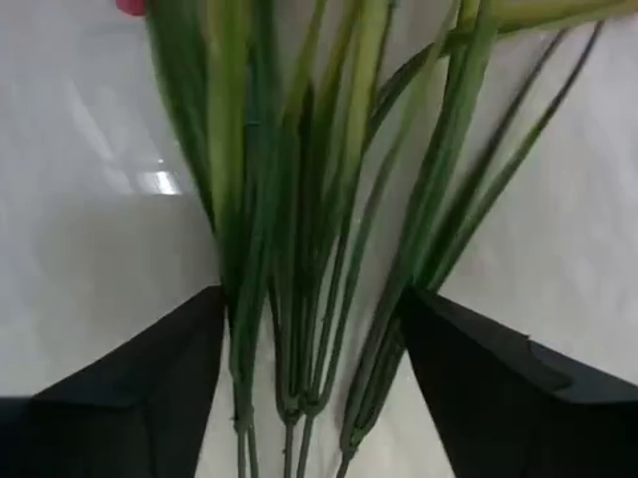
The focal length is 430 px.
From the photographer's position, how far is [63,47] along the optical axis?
0.098 meters

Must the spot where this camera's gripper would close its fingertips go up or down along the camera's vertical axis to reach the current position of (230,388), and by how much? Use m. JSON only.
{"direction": "down", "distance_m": 0.023}

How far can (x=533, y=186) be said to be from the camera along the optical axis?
0.114 meters

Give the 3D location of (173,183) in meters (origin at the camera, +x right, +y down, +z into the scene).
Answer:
(-0.036, -0.014, 0.106)

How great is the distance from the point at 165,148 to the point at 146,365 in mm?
59

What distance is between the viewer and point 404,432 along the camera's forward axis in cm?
12.5

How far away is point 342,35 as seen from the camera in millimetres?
106

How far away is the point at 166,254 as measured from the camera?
4.29 inches

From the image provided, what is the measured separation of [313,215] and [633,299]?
89mm

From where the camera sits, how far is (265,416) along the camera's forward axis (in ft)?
0.398

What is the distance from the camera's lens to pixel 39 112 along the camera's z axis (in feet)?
0.328

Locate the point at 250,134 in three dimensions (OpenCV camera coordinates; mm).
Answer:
(-17, -26, 106)

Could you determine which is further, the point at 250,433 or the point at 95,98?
the point at 250,433

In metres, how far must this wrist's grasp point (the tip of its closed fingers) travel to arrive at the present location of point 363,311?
0.014

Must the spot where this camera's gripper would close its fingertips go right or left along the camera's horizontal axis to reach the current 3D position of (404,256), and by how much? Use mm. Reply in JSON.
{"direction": "right", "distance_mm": 21}

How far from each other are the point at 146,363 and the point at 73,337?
0.203 feet

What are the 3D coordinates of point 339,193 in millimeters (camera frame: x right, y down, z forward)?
(5, -12, 111)

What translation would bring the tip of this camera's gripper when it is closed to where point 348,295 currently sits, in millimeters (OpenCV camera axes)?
(6, -3, 7)

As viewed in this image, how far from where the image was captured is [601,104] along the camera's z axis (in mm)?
111

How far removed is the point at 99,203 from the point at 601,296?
0.134 metres

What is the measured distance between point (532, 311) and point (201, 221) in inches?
3.56

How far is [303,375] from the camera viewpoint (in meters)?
0.119

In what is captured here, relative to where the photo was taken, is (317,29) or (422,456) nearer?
(317,29)

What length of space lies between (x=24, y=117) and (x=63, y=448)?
3.70 inches
